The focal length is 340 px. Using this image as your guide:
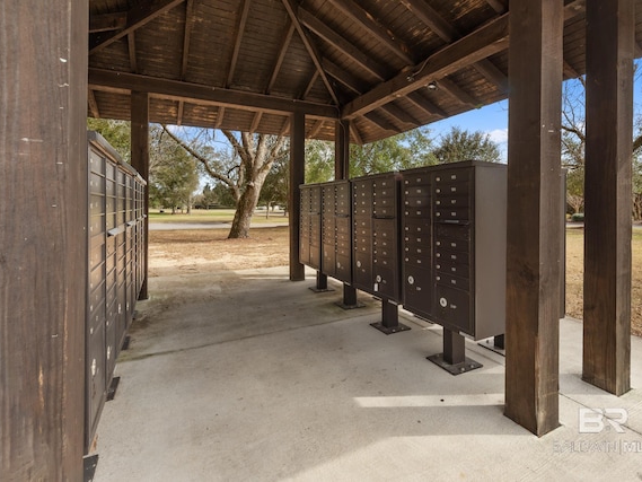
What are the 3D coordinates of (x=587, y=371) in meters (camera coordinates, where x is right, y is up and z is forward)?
(1.73, -0.85, 2.18)

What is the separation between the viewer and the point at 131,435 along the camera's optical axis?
178cm

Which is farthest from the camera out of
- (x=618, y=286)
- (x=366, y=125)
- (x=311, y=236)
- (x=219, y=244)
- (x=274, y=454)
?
(x=219, y=244)

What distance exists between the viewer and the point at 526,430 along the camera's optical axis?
5.67 feet

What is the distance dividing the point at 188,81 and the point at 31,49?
460 cm

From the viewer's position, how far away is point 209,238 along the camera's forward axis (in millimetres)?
12821

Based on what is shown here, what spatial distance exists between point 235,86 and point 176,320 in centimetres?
334

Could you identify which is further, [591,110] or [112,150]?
[591,110]

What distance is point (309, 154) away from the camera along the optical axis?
1367 centimetres

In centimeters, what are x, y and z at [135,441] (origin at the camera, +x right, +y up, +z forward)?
(-91, -100, 173)

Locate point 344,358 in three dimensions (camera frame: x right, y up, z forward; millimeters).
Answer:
(186, -905, 2646)

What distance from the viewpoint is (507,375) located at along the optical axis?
185 centimetres

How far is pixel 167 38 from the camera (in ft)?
14.2

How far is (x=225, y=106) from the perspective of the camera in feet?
16.8

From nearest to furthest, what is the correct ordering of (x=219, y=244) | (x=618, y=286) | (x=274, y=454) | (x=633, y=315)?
(x=274, y=454) → (x=618, y=286) → (x=633, y=315) → (x=219, y=244)

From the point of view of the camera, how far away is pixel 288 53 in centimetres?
486

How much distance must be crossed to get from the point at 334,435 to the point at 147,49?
4.81 m

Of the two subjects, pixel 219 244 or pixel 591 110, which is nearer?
pixel 591 110

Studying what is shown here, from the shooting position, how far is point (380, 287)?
3204mm

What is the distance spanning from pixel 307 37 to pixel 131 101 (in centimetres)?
241

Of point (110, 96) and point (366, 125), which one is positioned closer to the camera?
point (110, 96)

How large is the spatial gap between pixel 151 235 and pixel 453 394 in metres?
13.7

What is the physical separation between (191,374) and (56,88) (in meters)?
2.17
